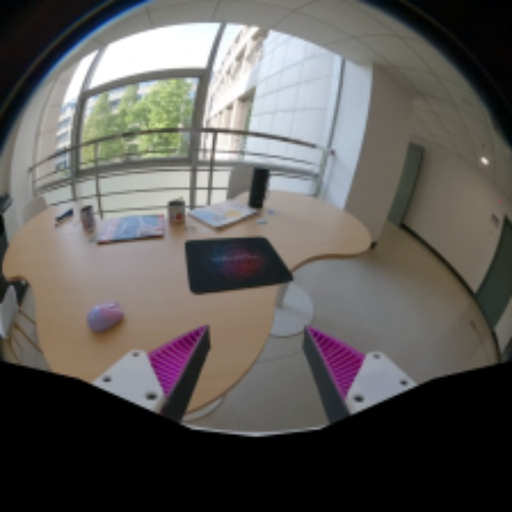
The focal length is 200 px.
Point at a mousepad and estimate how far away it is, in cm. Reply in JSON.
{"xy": [238, 264], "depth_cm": 60.2}
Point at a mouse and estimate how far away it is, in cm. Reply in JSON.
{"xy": [106, 316], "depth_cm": 32.4}
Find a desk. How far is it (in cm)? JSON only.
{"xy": [138, 270], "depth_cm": 50.3}
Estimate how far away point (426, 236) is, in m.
3.328
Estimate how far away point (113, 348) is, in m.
0.295
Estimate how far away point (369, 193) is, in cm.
203.3
